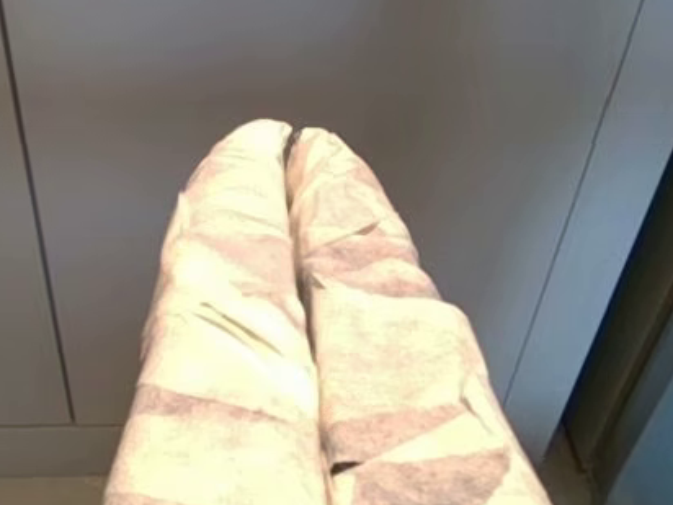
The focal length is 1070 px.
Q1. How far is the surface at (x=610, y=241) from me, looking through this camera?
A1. roughly 101.3 cm

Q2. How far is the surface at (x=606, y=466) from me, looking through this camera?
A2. roughly 119.9 cm

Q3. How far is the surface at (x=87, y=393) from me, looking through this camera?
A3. roughly 111.2 cm

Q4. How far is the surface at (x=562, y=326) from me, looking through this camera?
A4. roughly 110.6 cm

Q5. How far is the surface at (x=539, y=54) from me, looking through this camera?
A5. roughly 83.9 cm

